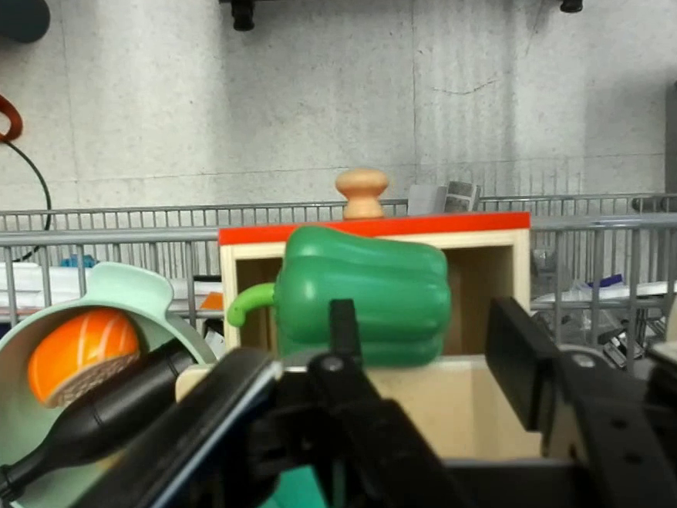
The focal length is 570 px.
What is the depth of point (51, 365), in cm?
27.2
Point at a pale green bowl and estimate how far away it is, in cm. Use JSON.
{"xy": [1, 401], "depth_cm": 27.7}
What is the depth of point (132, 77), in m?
0.97
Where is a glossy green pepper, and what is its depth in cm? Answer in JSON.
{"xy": [379, 273], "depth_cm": 18.1}
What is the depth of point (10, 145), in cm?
98.7
